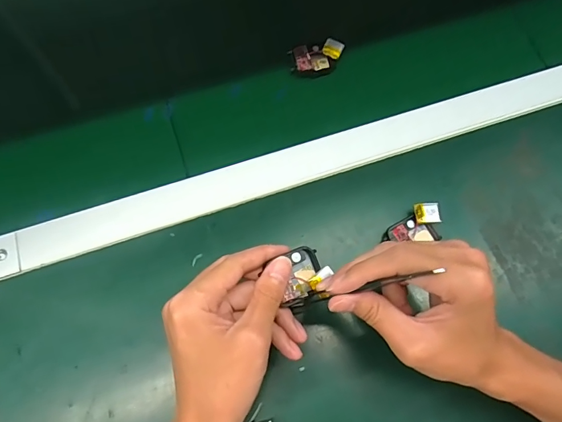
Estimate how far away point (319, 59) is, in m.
0.441
